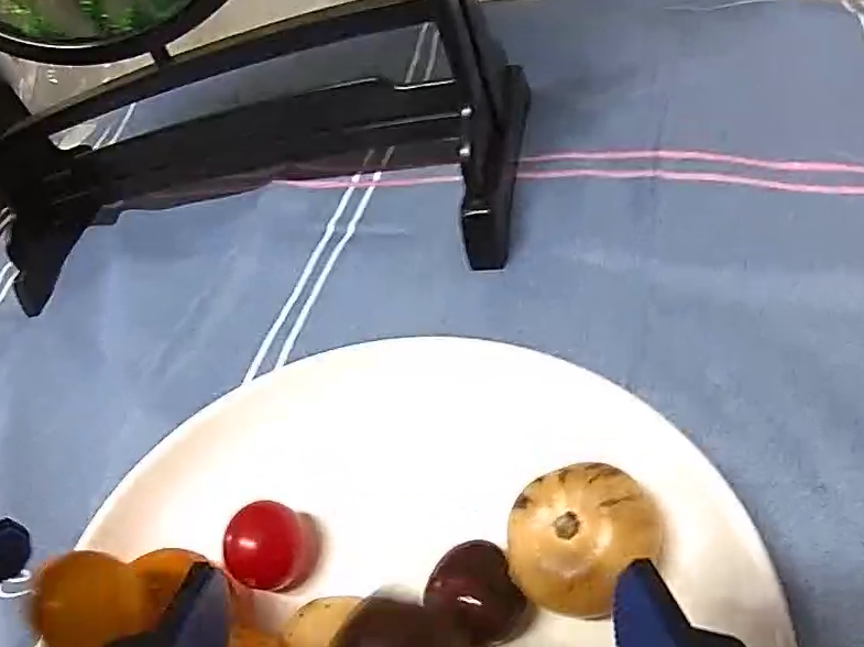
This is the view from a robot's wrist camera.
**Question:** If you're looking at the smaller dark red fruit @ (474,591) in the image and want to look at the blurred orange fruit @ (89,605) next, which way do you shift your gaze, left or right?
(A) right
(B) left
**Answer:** (B)

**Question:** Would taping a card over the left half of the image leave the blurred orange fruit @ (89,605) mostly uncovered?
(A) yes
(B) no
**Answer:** (B)

